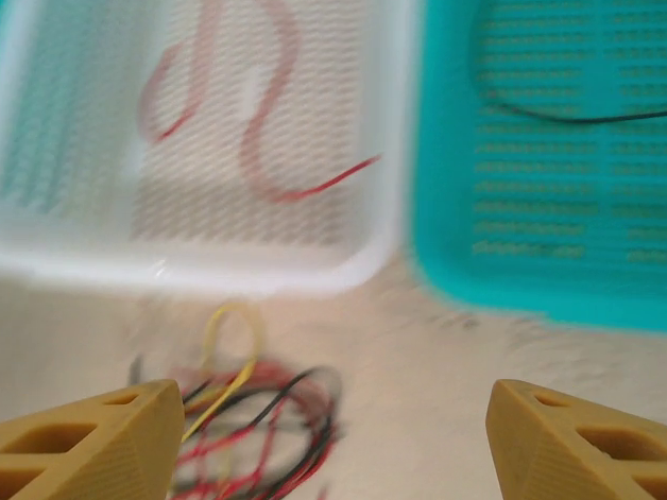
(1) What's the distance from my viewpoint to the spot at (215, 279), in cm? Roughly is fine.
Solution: 33 cm
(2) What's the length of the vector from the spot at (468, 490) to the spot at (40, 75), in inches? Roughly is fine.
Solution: 16 in
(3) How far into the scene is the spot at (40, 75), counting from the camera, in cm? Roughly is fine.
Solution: 29 cm
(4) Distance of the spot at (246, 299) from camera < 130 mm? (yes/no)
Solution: no
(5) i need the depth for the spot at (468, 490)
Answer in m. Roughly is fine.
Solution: 0.27 m
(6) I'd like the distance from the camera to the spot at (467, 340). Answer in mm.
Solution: 285 mm
